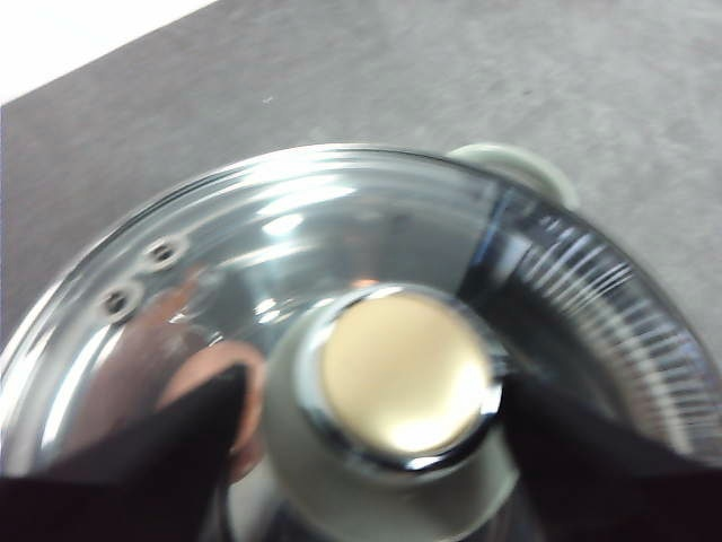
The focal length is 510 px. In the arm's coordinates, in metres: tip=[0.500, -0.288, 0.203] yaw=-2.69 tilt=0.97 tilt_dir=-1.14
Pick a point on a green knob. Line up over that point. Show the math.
Green knob: at (407, 377)
Spot straight below the gripper: (369, 375)
Error right in the image ≈ 0.009 m
Error up in the image ≈ -0.007 m
Image right, in the arm's axes = (cos(yaw), sin(yaw)) = (cos(-2.69), sin(-2.69)) = (-0.900, -0.436)
Image up, in the arm's axes = (-sin(yaw), cos(yaw)) = (0.436, -0.900)
Move = error right × image right + error up × image up = 0.009 × (-0.900, -0.436) + (-0.007) × (0.436, -0.900) = (-0.011, 0.002) m
Target = tip + move = (0.500, -0.288) + (-0.011, 0.002) = (0.489, -0.286) m
Distance to move = √((-0.011)² + 0.002²) = 0.011 m
Already lined up (within 0.02 m)? 0.011 < 0.02, so yes
